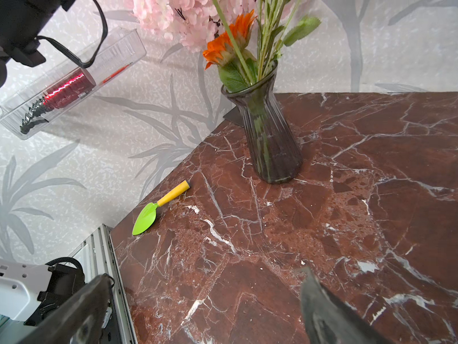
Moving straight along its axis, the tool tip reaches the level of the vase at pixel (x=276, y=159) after 29.3 centimetres.
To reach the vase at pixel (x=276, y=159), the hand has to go right.
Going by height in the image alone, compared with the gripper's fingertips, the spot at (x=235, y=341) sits lower.
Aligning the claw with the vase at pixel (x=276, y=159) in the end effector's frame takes 14.4 centimetres to the right and 6.1 centimetres down.
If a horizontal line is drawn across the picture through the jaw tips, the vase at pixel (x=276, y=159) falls above it.
